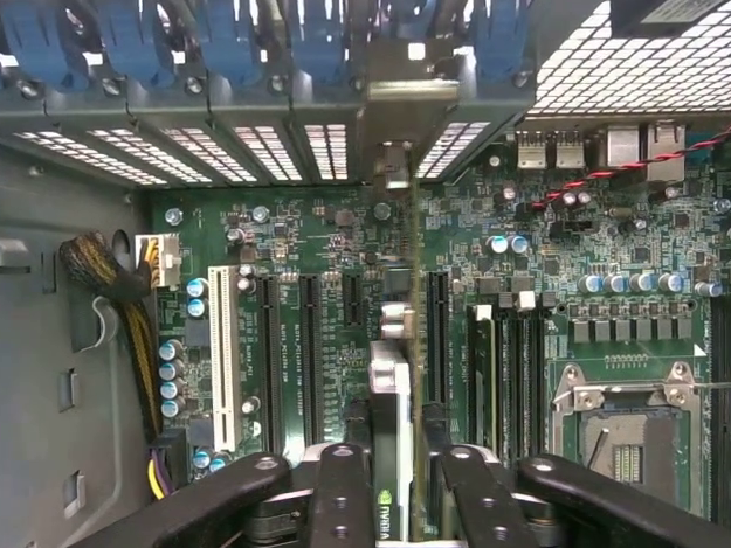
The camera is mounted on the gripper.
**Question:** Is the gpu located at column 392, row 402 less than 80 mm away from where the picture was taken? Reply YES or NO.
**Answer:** NO

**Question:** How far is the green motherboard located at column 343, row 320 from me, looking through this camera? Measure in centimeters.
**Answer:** approximately 22.3 cm

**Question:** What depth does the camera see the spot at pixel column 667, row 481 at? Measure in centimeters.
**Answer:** approximately 22.9 cm

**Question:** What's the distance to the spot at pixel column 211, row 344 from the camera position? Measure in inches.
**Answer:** approximately 8.3 in

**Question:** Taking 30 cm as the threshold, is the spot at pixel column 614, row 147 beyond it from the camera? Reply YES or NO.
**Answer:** NO

